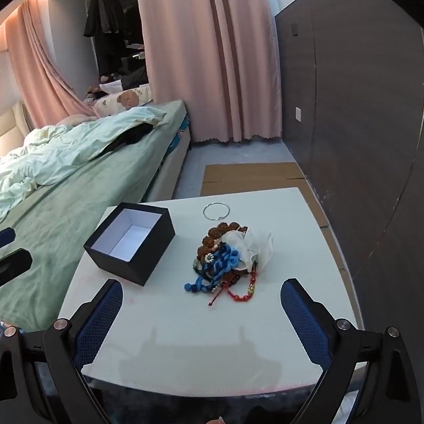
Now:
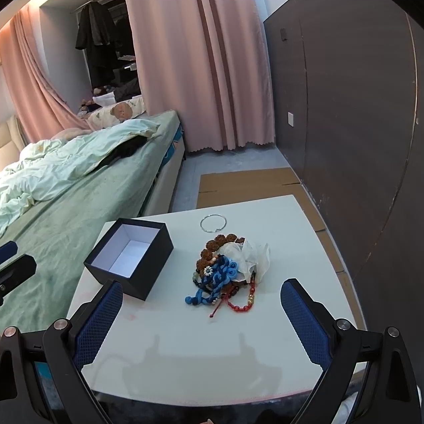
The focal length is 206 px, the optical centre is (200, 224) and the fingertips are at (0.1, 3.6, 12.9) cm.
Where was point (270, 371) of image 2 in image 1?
[269, 365]
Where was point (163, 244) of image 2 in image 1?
[164, 230]
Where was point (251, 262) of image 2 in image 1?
[253, 251]
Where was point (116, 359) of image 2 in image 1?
[113, 349]
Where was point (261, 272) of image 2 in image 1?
[262, 262]
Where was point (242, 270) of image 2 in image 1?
[243, 258]
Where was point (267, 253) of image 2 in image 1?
[270, 242]
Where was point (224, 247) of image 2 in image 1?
[226, 235]
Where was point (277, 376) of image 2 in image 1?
[276, 371]
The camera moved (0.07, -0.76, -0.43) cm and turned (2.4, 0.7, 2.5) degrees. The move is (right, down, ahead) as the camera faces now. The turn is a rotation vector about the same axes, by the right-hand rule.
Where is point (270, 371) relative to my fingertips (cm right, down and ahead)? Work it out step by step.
In image 1: (269, 365)
Lens distortion: too large to triangulate
Depth ≈ 18.1 cm
Right of the camera ≈ 8.0 cm
Down from the camera ≈ 16.8 cm
Offset = (right, down, depth) - fingertips = (8.0, 16.8, 18.1) - (0.1, 3.6, 12.9) = (7.9, 13.2, 5.2) cm
Would closing now pinch that exact spot? no
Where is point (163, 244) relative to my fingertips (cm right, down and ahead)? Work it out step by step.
In image 1: (164, 230)
Lens distortion: small
Corrected for the turn = (164, 230) rotated by (-2.4, -0.7, -2.5) degrees = (162, 240)
Parallax in y = 240 - 244 = -4 px, too small to triangulate
Depth ≈ 32.6 cm
Right of the camera = (x - centre x) * depth / focal length = (163 - 200) * 32.6 / 206 = -5.9 cm
Down from the camera = (y - centre y) * depth / focal length = (244 - 224) * 32.6 / 206 = 3.2 cm
Offset = (right, down, depth) - fingertips = (-5.9, 3.2, 32.6) - (0.1, 3.6, 12.9) = (-6.0, -0.4, 19.7) cm
Would closing now pinch that exact spot? no
